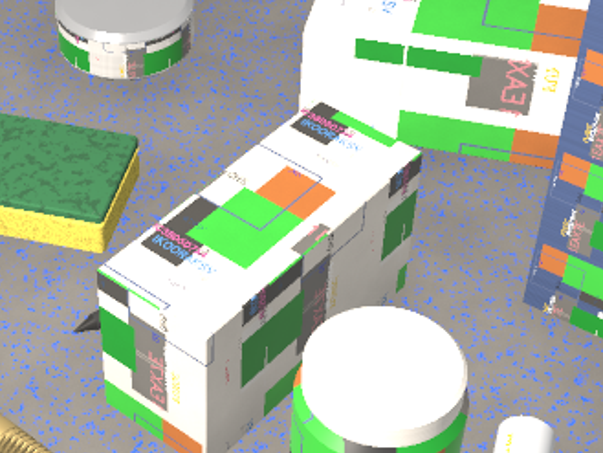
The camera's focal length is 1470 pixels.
Question: How far back from the lens is the jar at pixel (374,442)? Answer in a sentence.
Answer: Looking through the camera, the jar at pixel (374,442) is about 0.572 m away.

Question: How far back from the lens is pixel (427,209)? Answer in a sentence.
Answer: Looking through the camera, pixel (427,209) is about 0.818 m away.

Question: How far back from the lens is pixel (252,153)? Answer in a sentence.
Answer: Looking through the camera, pixel (252,153) is about 0.705 m away.

Question: How far back from the lens is pixel (222,435)? Answer in a sentence.
Answer: Looking through the camera, pixel (222,435) is about 0.675 m away.

Question: How far back from the lens is pixel (253,154)? Answer in a sentence.
Answer: Looking through the camera, pixel (253,154) is about 0.704 m away.

